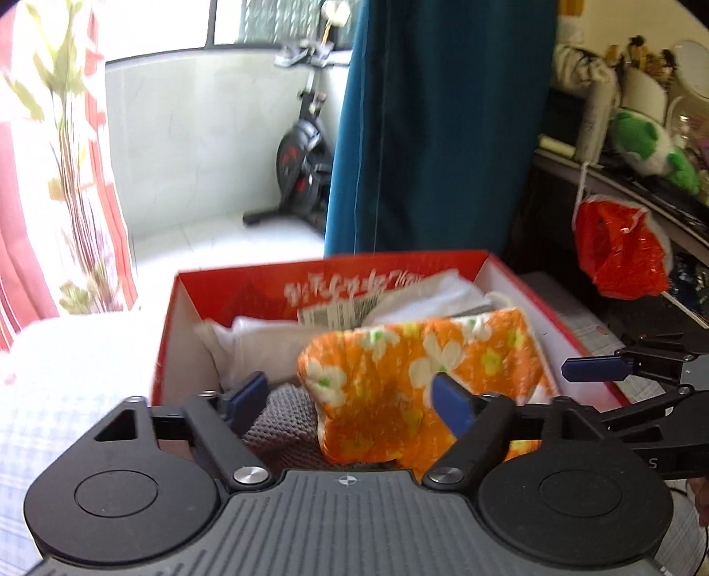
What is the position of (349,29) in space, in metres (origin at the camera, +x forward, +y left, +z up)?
(1.526, -0.005, 1.637)

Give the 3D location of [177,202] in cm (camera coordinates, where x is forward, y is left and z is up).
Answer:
(169.9, 99.8, 56.2)

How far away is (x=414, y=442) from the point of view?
198mm

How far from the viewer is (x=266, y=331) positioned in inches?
9.23

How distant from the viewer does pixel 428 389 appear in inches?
8.56

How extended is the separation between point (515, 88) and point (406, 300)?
33.0 cm

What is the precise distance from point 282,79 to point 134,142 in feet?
3.025

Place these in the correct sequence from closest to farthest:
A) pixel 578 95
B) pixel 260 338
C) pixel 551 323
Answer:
pixel 260 338 < pixel 551 323 < pixel 578 95

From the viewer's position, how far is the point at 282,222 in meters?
1.848

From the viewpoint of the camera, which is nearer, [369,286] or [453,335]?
[453,335]

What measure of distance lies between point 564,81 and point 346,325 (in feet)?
1.862

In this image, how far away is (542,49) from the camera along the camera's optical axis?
0.288 meters

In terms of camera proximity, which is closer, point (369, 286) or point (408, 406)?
point (408, 406)

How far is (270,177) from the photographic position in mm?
1939

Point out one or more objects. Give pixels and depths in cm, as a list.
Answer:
- red cardboard box [186,310]: 24.4 cm
- teal curtain [443,132]: 38.5 cm
- red plastic bag [621,247]: 31.0 cm
- exercise bike [306,163]: 141.5 cm

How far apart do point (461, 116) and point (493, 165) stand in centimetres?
8.9

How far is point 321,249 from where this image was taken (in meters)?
1.639

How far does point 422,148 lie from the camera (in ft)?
1.305
